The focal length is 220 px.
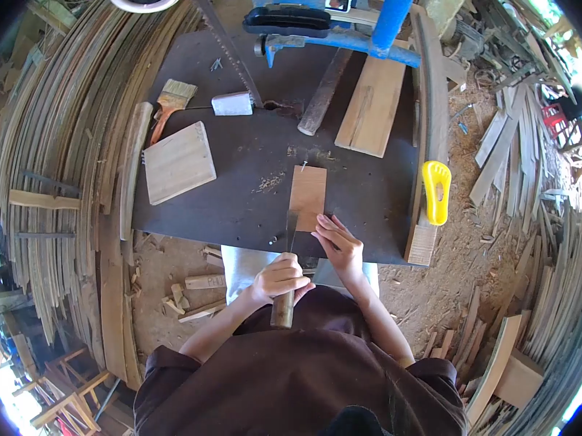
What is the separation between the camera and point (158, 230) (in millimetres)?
476

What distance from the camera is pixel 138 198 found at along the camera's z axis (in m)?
0.476

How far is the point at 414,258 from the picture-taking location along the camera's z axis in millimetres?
426

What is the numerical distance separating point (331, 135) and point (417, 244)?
0.991 feet

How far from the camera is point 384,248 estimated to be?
0.450 metres

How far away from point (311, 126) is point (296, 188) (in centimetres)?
13.6

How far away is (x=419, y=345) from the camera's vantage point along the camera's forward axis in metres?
1.128

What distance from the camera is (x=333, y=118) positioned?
18.10 inches

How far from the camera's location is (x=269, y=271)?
35.1 cm

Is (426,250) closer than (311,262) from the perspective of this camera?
Yes

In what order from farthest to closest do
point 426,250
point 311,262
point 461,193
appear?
1. point 461,193
2. point 311,262
3. point 426,250

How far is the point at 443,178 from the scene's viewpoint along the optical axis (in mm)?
352

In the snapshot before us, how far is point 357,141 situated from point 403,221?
0.204 meters

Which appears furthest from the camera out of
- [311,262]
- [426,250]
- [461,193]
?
[461,193]

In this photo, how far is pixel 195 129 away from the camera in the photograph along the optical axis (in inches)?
16.80

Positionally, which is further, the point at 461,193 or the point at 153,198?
the point at 461,193

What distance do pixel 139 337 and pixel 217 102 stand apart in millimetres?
1610

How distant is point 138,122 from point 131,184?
161mm

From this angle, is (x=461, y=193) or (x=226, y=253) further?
(x=461, y=193)

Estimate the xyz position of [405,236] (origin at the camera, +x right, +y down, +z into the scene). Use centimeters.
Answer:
(25.7, 4.1, 45.4)

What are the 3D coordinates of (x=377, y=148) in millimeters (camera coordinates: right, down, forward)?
(174, -141, 413)

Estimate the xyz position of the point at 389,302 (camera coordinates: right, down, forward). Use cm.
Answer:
(59.0, 50.3, 116.8)

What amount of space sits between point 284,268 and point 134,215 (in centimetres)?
43.8
